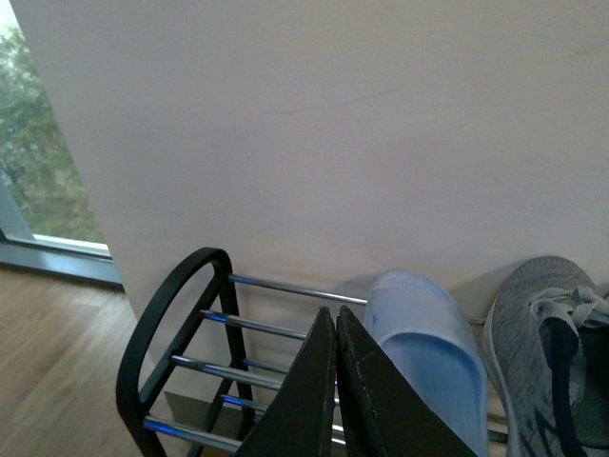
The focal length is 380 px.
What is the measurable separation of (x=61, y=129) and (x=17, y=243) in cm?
122.2

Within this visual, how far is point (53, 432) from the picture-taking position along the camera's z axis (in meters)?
0.843

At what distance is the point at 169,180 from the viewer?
428mm

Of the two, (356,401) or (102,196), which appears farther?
(102,196)

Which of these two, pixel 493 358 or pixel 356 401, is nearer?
pixel 356 401

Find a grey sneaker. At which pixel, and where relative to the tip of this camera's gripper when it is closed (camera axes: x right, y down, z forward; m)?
(547, 333), offset (0.146, 0.041, 0.137)

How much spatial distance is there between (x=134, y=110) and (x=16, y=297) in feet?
3.725

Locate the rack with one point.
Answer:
[163,315]

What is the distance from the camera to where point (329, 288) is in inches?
17.98

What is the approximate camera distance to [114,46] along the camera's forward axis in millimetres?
354

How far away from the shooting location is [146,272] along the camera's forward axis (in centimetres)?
53.3

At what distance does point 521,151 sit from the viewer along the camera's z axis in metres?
0.325

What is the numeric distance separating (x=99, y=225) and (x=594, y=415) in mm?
545

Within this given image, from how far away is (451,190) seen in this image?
0.358 m

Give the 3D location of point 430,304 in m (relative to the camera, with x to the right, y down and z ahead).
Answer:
(0.109, 0.061, 0.327)

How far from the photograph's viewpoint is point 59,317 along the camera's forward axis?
1.119m

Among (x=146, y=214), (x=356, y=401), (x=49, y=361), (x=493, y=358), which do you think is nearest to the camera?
(x=356, y=401)

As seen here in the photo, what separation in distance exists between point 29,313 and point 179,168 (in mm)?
1045

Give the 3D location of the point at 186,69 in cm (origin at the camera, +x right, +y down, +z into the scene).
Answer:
(-11.0, -15.3, 35.1)

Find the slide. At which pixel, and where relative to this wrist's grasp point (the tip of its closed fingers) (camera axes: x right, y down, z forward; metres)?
(423,353), offset (0.097, 0.083, 0.231)
